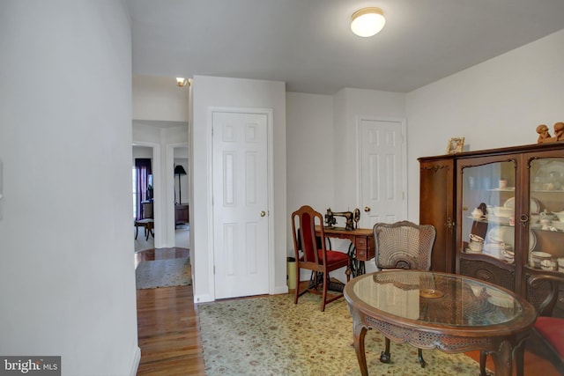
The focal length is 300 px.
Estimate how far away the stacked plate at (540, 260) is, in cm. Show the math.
Edge pixels: (530, 263), (555, 263)
Physical size ≈ 19.6 cm
Size in pixels = 555 - 530 = 25 px
Distance from the camera = focal length · physical size / size in pixels = 300 · 19.6 / 25 = 235.2 cm
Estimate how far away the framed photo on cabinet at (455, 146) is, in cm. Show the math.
Edge pixels: (447, 145), (464, 145)
Physical size ≈ 18.9 cm
Size in pixels = 464 - 447 = 17 px
Distance from the camera = focal length · physical size / size in pixels = 300 · 18.9 / 17 = 333.5 cm
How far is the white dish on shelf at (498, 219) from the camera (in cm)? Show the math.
Edge pixels: (487, 216), (511, 219)
Physical size ≈ 22.8 cm
Size in pixels = √((511 - 487)² + (219 - 216)²) = 24 px
Distance from the camera = focal length · physical size / size in pixels = 300 · 22.8 / 24 = 285.0 cm
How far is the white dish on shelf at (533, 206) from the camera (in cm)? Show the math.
Edge pixels: (505, 201), (541, 208)
Physical size ≈ 30.2 cm
Size in pixels = √((541 - 505)² + (208 - 201)²) = 37 px
Distance from the camera = focal length · physical size / size in pixels = 300 · 30.2 / 37 = 244.9 cm
